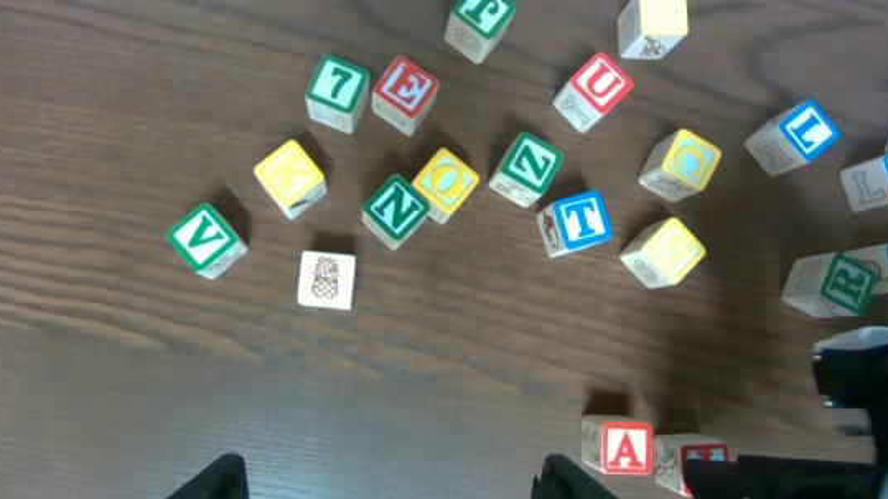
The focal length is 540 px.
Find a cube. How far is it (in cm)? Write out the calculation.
Location: (598, 88)
Edge pixels: (575, 75), (610, 110)
Apparent size = √((610 - 575)² + (110 - 75)²) = 49 px
True size ≈ 3.0 cm
Depth = focal length × true size / apparent size = 540 × 3.0 / 49 = 33.1 cm
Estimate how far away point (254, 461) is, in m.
0.323
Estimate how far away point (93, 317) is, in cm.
32.4
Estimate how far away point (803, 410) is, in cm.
34.5
